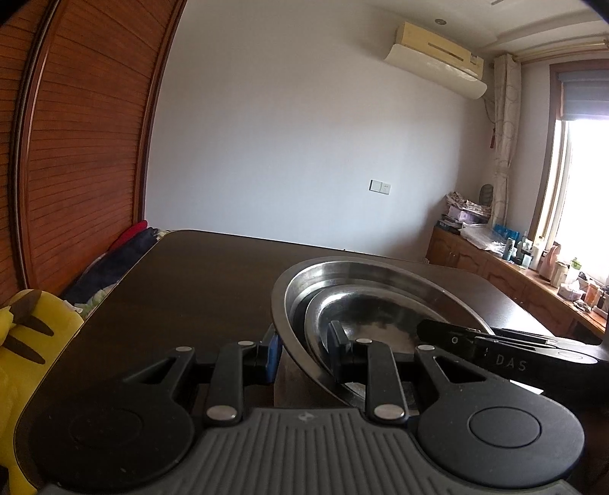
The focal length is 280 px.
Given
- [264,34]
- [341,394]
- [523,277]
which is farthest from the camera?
[264,34]

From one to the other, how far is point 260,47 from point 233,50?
0.673 feet

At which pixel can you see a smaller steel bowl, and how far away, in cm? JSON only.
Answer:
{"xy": [365, 308], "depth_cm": 20.4}

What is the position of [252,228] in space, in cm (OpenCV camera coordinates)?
(-37.7, -26.7, 208.1)

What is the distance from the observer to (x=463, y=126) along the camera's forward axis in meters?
1.798

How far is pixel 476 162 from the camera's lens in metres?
1.901

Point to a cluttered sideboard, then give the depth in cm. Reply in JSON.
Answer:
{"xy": [533, 274], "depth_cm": 120.9}

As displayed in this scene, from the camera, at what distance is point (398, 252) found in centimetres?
218.5

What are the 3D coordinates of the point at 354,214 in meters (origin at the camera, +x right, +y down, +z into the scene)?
(0.386, -0.370, 2.068)

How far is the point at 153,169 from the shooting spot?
1868 millimetres

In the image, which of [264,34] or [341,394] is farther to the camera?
[264,34]

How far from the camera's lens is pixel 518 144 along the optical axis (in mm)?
1480

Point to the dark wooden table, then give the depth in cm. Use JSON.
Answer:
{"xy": [198, 282], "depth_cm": 31.6}

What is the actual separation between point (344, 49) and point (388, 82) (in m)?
0.408

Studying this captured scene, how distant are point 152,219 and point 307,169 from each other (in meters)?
1.281

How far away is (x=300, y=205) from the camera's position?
2.034 m

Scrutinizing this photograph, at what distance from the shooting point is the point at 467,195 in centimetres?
200.5

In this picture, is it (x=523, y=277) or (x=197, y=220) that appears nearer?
(x=523, y=277)

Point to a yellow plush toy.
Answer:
[27,343]

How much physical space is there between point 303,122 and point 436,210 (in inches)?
48.63

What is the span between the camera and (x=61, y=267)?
59.6 centimetres

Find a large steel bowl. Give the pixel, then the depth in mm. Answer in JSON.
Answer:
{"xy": [381, 274], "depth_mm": 215}
